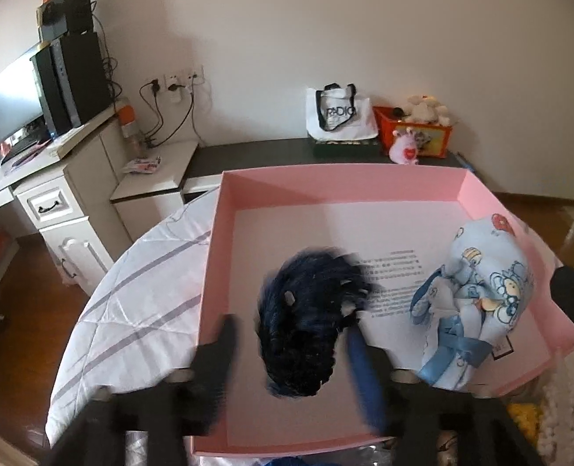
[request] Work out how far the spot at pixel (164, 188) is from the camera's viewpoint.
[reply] 964 millimetres
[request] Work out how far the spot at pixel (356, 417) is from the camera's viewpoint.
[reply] 156 millimetres
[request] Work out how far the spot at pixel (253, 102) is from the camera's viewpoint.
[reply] 1168 millimetres
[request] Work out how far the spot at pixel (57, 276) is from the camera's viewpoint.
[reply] 1261 millimetres
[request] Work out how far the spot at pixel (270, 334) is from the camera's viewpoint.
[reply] 104 millimetres
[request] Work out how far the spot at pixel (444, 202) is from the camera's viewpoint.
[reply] 338 millimetres
